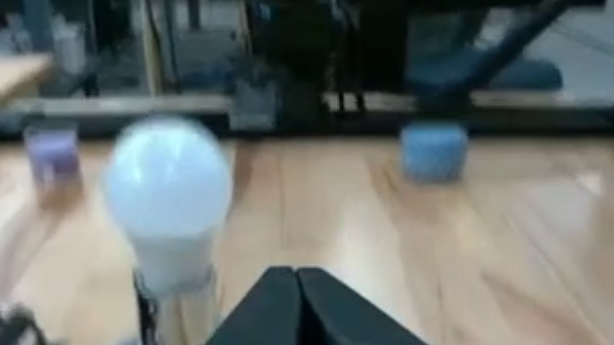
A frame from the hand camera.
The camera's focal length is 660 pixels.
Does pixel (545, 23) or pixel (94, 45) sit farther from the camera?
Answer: pixel (94, 45)
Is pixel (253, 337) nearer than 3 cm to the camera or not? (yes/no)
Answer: no
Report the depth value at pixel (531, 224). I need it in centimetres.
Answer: about 54.3 cm
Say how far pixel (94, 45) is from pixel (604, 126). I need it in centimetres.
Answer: about 280.6 cm
